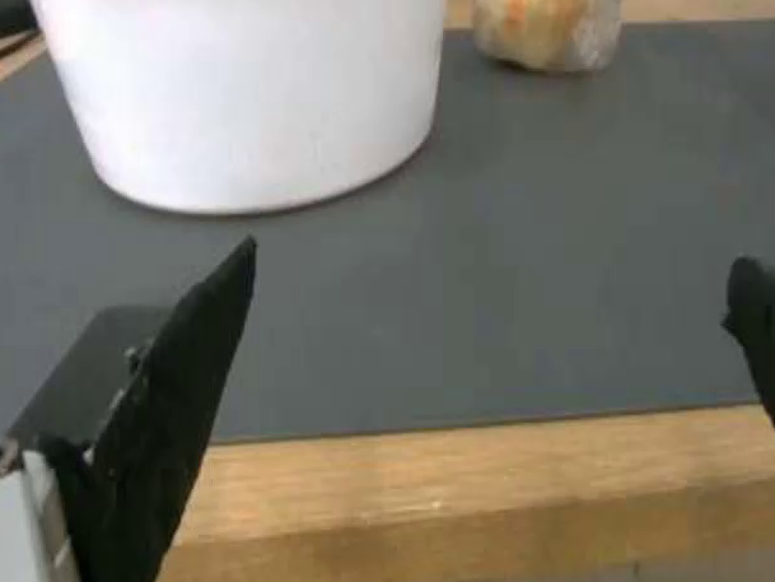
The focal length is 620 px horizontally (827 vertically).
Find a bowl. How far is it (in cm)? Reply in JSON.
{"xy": [239, 46], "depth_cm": 25.0}
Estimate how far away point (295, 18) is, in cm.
25.1
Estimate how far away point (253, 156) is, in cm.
27.5
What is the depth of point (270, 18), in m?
0.248
